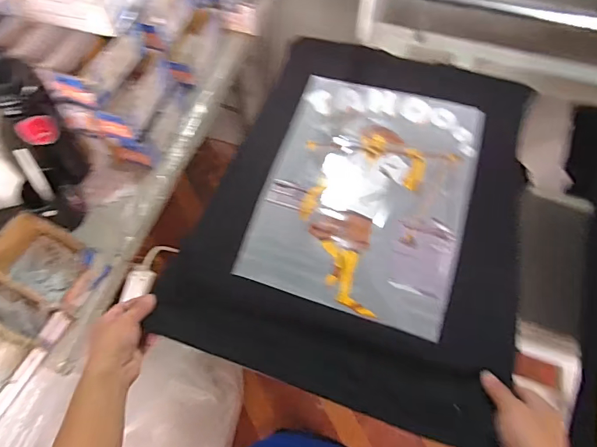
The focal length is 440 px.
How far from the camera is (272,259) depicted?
0.63 m

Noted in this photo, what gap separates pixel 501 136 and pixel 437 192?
0.15m

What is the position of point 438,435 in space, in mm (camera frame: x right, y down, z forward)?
(166, 253, 534)

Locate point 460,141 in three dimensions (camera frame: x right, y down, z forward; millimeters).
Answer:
(255, -131, 715)

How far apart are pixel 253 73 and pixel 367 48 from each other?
49.4 cm

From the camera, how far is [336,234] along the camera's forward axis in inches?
25.40

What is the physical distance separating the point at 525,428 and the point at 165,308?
1.509ft

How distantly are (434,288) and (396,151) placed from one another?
0.23 metres

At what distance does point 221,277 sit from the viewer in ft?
2.16

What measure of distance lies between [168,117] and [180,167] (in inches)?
3.91

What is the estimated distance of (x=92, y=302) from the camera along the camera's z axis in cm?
73.1

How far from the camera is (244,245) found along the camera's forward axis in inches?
25.14

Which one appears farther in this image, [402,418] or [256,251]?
[256,251]

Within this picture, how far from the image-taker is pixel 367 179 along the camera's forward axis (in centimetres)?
68.3

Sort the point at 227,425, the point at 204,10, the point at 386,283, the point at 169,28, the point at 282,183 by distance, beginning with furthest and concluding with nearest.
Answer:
the point at 227,425 > the point at 204,10 > the point at 169,28 > the point at 282,183 > the point at 386,283

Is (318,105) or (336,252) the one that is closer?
(336,252)

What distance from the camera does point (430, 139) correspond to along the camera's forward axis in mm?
712

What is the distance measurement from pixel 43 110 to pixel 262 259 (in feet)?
1.47

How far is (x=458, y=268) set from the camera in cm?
61.6

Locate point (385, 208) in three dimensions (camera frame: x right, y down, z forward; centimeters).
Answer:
(12.8, -2.2, 66.1)

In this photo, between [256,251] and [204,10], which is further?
[204,10]

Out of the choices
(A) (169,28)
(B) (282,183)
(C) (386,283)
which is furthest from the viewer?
(A) (169,28)

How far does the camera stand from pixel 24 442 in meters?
0.65
